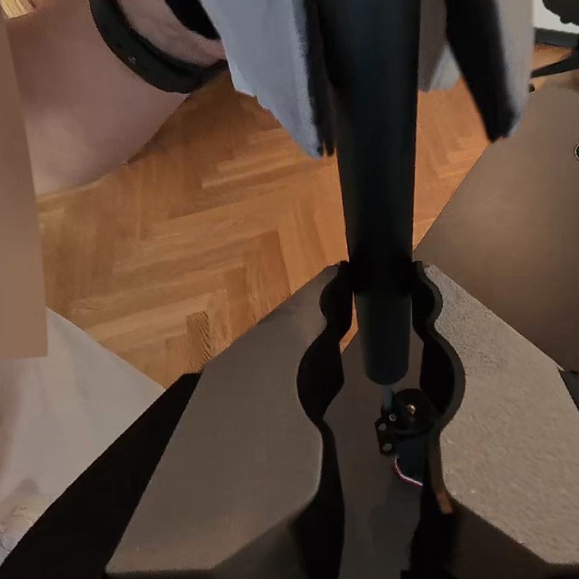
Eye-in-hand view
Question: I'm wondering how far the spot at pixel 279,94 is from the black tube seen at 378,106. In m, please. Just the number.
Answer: 0.017

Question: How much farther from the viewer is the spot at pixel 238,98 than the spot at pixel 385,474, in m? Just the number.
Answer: 2.310

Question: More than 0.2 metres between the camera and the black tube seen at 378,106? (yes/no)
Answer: No

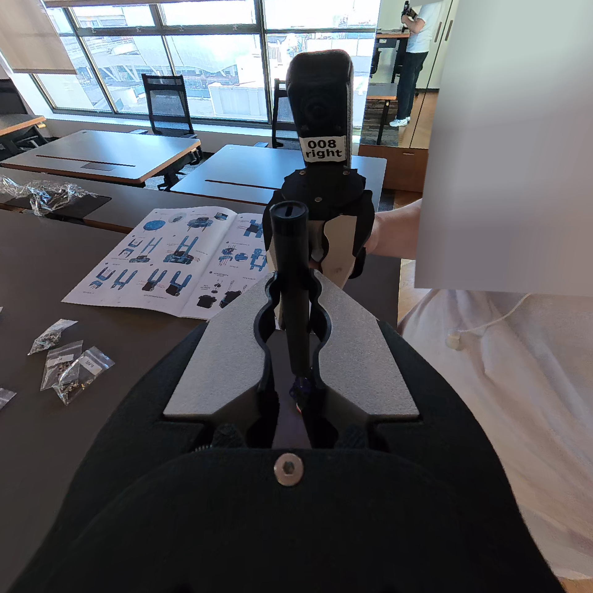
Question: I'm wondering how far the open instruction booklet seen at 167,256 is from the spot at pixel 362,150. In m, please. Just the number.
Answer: 2.663

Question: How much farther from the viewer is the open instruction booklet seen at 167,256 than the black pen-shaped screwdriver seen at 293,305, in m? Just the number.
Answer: 0.313

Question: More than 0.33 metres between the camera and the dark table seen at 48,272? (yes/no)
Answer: Yes

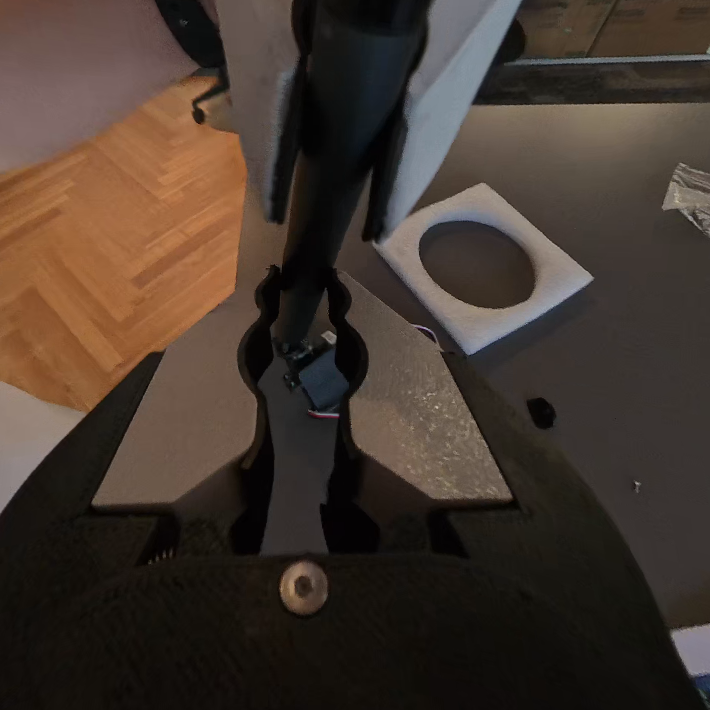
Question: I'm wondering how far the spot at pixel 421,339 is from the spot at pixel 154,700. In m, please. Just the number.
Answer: 0.079

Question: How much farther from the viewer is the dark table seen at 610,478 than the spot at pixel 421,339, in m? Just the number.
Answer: 0.164

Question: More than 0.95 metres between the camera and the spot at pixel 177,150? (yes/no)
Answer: Yes

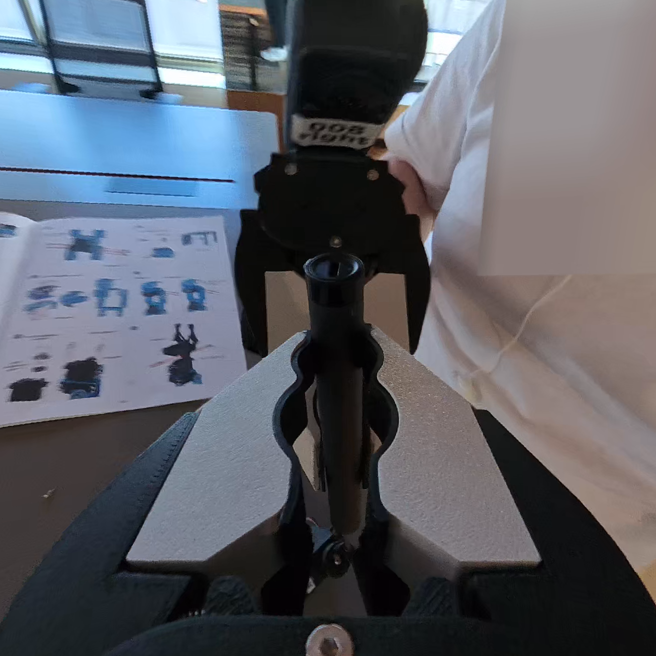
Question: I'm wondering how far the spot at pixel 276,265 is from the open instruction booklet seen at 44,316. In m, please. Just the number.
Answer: 0.320

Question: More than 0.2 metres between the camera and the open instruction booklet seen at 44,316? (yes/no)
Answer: Yes

